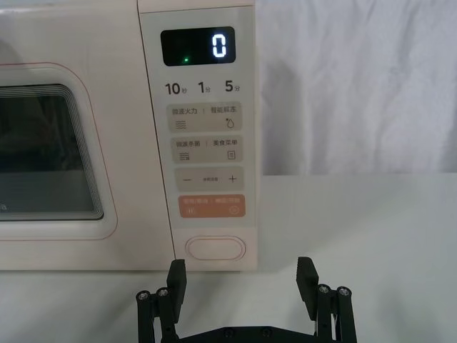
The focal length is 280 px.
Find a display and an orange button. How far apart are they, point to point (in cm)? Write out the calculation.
Display: pixel (208, 46), depth ~ 19.9 cm
Orange button: pixel (229, 205), depth ~ 24.9 cm
Difference in the image plane ~ 12.0 cm
Depth difference = 24.9 - 19.9 = 5.0 cm
Distance = sqrt(difference in the image plane**2 + depth difference**2) = sqrt(12.0**2 + 5.0**2) = 13.0 cm
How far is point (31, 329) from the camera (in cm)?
24.4
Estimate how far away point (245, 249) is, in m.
0.269
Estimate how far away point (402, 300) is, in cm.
25.7
